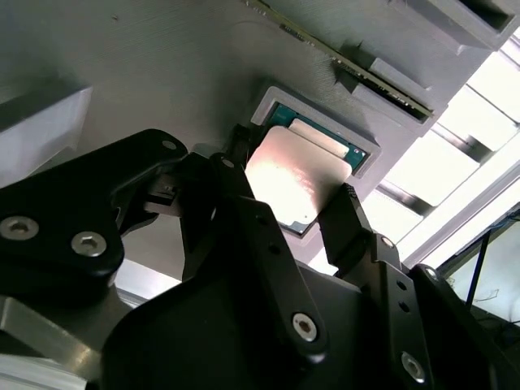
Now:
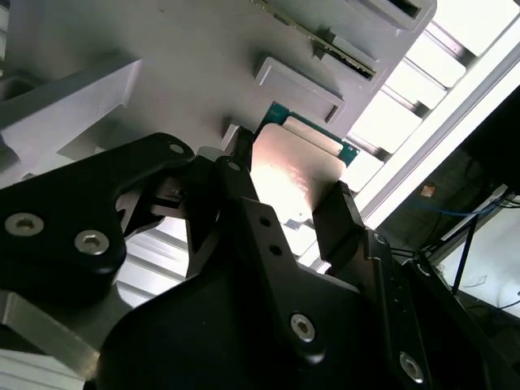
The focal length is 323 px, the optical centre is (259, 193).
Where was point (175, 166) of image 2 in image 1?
on the gripper
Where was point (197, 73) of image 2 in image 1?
[171, 105]
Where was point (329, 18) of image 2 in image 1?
[361, 29]
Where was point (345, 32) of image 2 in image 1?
[385, 49]
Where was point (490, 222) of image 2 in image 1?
[504, 233]
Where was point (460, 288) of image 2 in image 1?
[472, 303]
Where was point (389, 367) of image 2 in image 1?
on the gripper
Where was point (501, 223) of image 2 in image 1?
[515, 235]
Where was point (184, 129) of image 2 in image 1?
hidden
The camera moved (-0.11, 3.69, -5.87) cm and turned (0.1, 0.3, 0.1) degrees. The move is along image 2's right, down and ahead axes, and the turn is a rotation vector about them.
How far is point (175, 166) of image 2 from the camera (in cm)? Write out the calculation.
In image 1: it moves with the camera, so can't triangulate
Estimated depth ≈ 10.4 cm
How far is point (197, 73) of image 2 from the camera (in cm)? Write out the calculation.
In image 1: (171, 105)
Lens distortion: small
Corrected for the turn = (171, 105) rotated by (-0.1, -0.3, -0.1) degrees = (169, 106)
Shift in y = 106 - 73 = 33 px
Pixels from centre = 106 - 193 = -87 px
Depth = (focal length × move down - pixels from centre × move ahead) / shift = (323 × 3.69 - (-87) × (-5.87)) / 33 = (1191.87 - 510.69) / 33 = 681.18 / 33 = 20.6 cm
